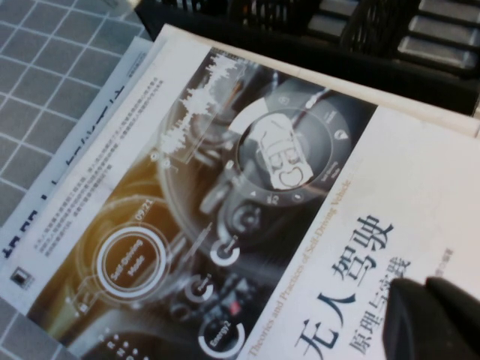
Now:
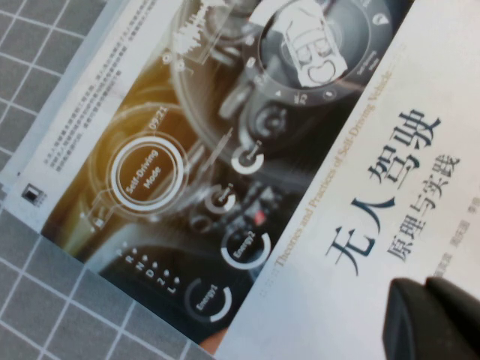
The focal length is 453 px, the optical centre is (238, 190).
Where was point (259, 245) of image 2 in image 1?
[234, 335]
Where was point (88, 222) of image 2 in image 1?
[73, 307]
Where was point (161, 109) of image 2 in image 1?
[147, 201]
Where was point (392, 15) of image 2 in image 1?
[351, 132]
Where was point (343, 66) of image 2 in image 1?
[310, 173]
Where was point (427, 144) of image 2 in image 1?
[382, 247]
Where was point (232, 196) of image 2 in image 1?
[210, 286]
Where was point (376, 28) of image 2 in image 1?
[337, 142]
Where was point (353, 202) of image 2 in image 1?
[319, 297]
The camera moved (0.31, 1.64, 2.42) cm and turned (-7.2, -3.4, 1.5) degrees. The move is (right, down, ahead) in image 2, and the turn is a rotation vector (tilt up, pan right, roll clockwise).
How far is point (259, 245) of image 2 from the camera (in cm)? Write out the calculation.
Same point in image 1: (234, 335)
Lens distortion: small
With the camera's turn undone = (234, 335) rotated by (7.2, 3.4, -1.5) degrees = (264, 274)
Disparity in y = 274 - 245 = 29 px
Pixels from centre = 274 - 190 = 84 px
Depth = (focal length · move down - pixels from centre · move ahead) / disparity = (453 · 1.64 - 84 · 2.42) / 29 = (742.92 - 203.28) / 29 = 539.64 / 29 = 18.6 cm
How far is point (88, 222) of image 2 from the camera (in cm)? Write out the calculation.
Same point in image 1: (73, 307)
Lens distortion: small
With the camera's turn undone = (73, 307) rotated by (7.2, 3.4, -1.5) degrees = (109, 250)
Disparity in y = 250 - 222 = 28 px
Pixels from centre = 250 - 190 = 60 px
Depth = (focal length · move down - pixels from centre · move ahead) / disparity = (453 · 1.64 - 60 · 2.42) / 28 = (742.92 - 145.2) / 28 = 597.72 / 28 = 21.3 cm
